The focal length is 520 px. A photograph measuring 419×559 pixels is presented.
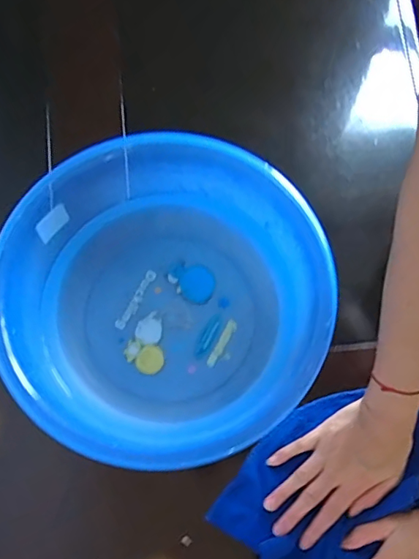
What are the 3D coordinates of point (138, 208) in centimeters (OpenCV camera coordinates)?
(-7.7, -7.6, 58.8)

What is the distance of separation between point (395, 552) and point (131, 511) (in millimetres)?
298

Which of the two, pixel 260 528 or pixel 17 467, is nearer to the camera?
pixel 260 528

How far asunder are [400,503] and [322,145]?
0.795 metres

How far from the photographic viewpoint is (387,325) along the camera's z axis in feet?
1.575

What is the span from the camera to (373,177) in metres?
1.185

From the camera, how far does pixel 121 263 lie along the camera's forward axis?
1.931 feet

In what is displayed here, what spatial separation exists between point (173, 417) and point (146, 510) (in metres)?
0.155

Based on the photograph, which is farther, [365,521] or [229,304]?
[229,304]

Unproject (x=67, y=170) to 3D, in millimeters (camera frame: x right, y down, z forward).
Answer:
(-139, -105, 534)

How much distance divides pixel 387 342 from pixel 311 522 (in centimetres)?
20.2

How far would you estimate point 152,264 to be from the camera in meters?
0.595

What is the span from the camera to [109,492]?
0.589 meters

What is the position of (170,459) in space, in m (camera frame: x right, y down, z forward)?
(-0.035, 0.159, 0.442)

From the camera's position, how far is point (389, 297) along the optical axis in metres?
0.466

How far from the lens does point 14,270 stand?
0.510 m

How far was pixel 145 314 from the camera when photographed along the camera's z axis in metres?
0.583

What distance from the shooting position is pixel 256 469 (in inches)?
20.97

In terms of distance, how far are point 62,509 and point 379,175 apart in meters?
0.960

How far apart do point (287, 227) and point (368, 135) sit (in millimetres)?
712
